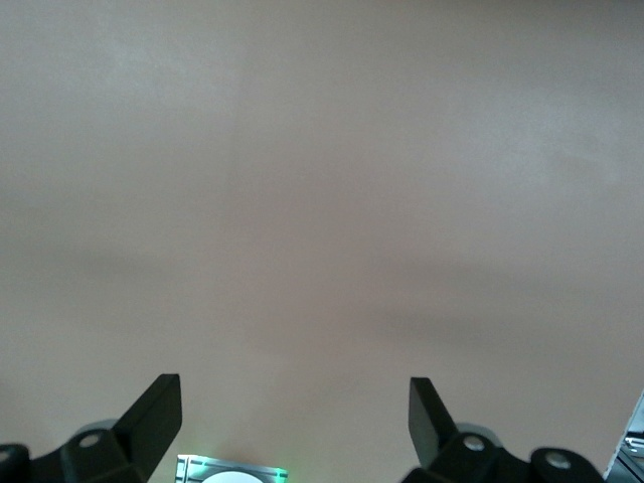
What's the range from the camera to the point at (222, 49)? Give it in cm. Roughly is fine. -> 52
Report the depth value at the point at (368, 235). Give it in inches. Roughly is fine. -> 23
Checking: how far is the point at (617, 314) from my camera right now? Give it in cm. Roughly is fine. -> 63
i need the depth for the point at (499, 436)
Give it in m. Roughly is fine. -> 0.69
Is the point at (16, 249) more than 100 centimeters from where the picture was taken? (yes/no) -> no
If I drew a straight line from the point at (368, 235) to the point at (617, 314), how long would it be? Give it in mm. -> 436
